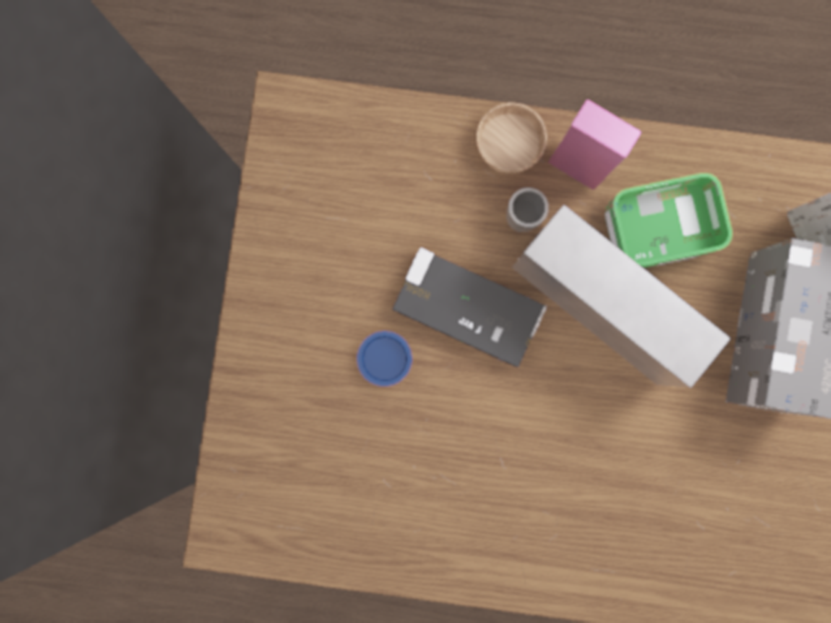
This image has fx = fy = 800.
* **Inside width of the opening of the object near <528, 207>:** 32 mm
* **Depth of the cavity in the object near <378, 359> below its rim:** 6 mm
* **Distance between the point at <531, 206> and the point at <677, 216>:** 147 mm
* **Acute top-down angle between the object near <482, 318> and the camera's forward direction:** 61°
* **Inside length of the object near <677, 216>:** 99 mm
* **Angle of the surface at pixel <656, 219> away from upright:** 90°
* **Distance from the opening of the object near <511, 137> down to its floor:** 19 mm
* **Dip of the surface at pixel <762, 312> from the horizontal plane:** 90°
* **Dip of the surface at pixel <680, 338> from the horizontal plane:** 0°
